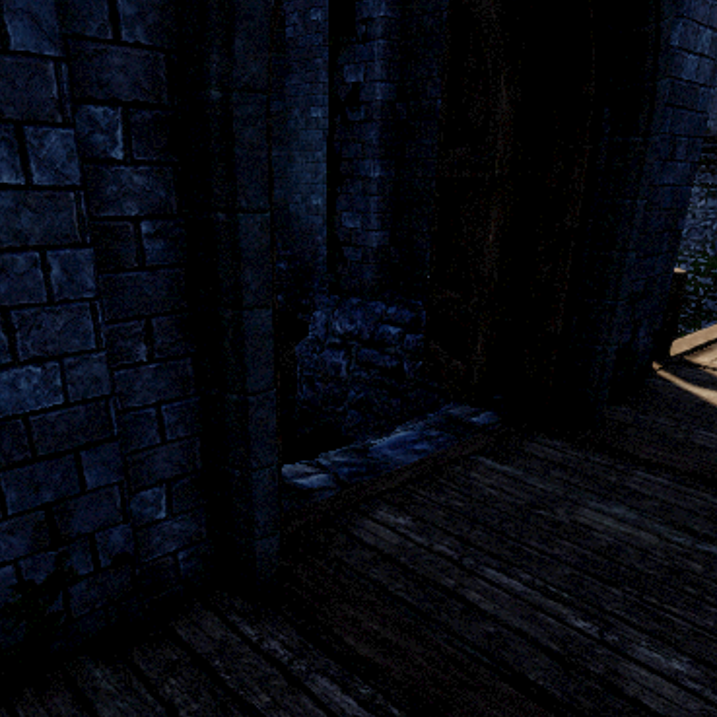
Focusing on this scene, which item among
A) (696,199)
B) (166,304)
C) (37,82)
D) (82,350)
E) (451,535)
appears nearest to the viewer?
(37,82)

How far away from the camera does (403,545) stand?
3.42 meters

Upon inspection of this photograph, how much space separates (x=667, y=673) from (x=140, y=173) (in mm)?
2929

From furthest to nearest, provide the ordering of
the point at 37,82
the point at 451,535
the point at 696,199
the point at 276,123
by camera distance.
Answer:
the point at 696,199
the point at 276,123
the point at 451,535
the point at 37,82

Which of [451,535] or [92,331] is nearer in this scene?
[92,331]

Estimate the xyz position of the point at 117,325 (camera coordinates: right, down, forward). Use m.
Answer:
(-0.93, -0.11, 2.43)

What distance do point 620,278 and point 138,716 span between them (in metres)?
4.33

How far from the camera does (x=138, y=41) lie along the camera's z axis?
2320mm

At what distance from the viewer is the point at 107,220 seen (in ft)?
7.68

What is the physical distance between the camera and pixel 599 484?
4.22 metres

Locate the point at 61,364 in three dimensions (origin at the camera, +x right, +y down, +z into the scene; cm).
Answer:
(-108, 3, 226)

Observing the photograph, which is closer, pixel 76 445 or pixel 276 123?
pixel 76 445

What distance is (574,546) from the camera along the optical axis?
11.3ft

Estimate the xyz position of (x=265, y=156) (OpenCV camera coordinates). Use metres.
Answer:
(-0.35, -0.73, 2.44)

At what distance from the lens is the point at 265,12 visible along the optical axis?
2.34m

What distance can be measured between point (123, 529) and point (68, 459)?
1.36 ft

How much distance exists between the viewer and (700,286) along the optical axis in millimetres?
26964

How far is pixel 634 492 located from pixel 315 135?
9898 mm

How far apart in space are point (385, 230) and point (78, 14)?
5.54 m

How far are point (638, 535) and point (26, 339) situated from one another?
3343mm

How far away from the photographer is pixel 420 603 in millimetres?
2923

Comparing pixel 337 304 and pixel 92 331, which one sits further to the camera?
pixel 337 304

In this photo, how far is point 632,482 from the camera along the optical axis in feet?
14.0
